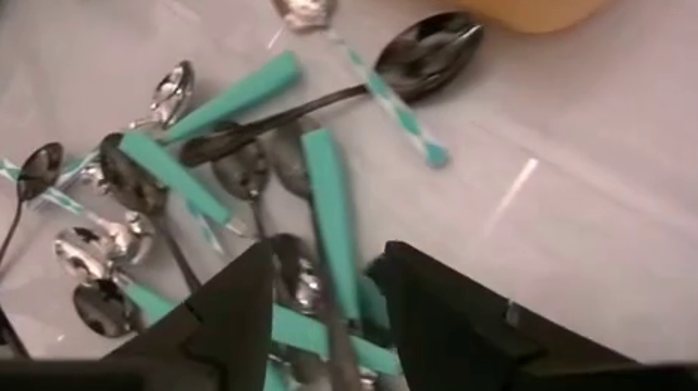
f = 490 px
- Suppose the wide green handle located at (x=275, y=76) is pushed on its right side, camera view. Does it slide toward the teal-and-white patterned handle located at (x=432, y=151)?
- no
- Hauling the teal-and-white patterned handle located at (x=432, y=151) over to the wide green handle located at (x=275, y=76), which side of the teal-and-white patterned handle located at (x=432, y=151) is the trailing side, right or left?
- right
